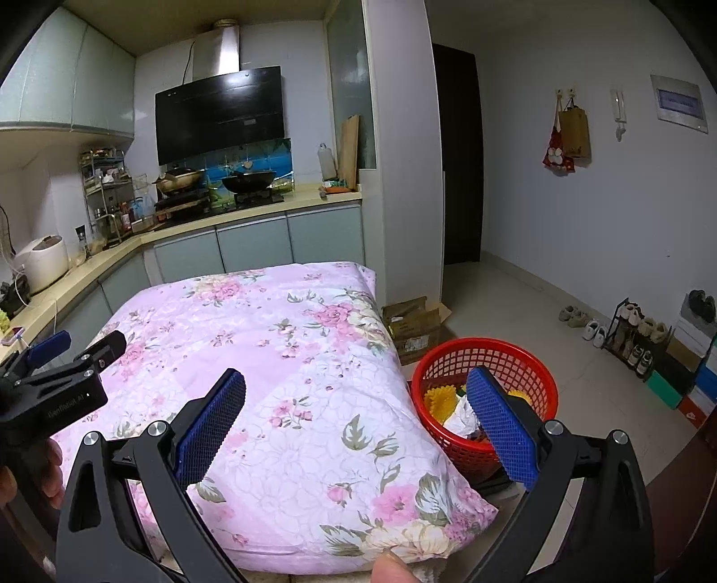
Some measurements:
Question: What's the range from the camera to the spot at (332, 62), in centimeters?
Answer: approx. 133.5 centimeters

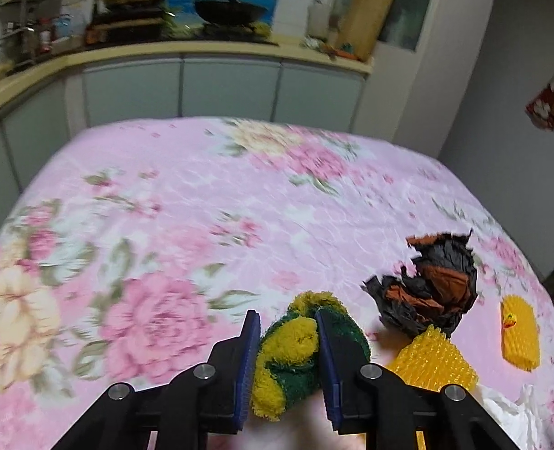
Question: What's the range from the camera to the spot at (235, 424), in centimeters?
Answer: approx. 5.7 centimeters

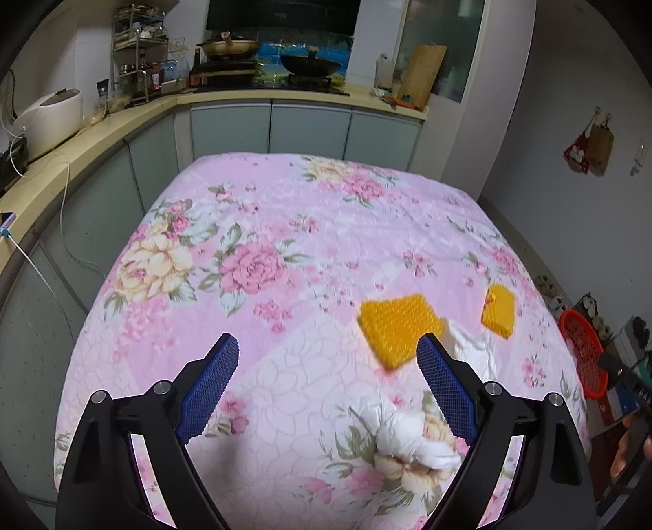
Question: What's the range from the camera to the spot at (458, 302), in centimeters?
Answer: approx. 28.4 centimeters

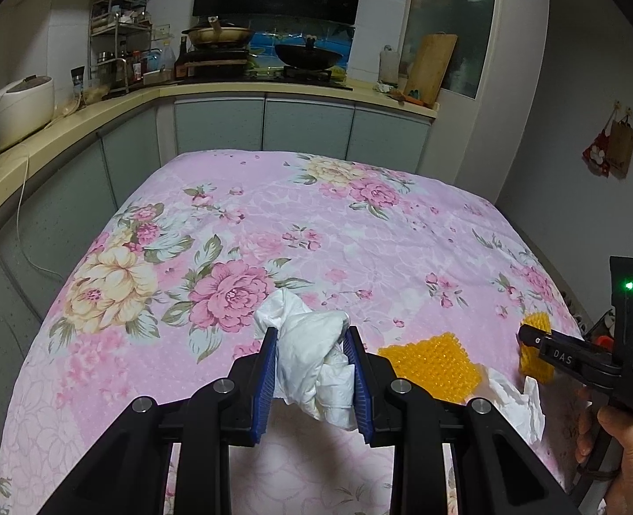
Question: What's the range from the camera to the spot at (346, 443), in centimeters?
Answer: approx. 14.3 centimeters

